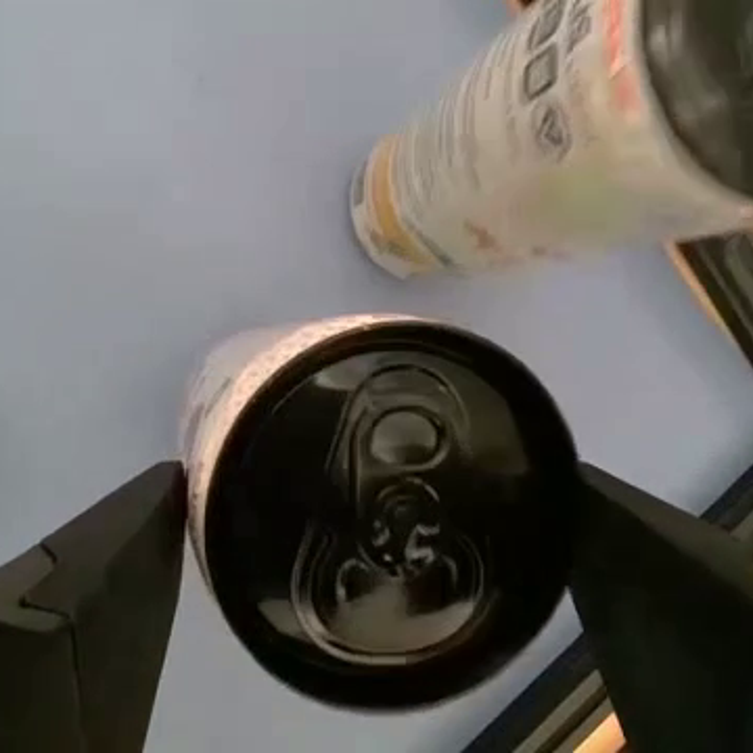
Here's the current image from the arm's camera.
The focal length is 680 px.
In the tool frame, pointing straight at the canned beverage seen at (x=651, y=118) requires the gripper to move up.
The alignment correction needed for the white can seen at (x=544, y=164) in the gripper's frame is 3.2 cm right and 4.9 cm up.
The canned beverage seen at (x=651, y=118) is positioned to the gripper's right.
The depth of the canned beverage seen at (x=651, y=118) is 10.2 cm.
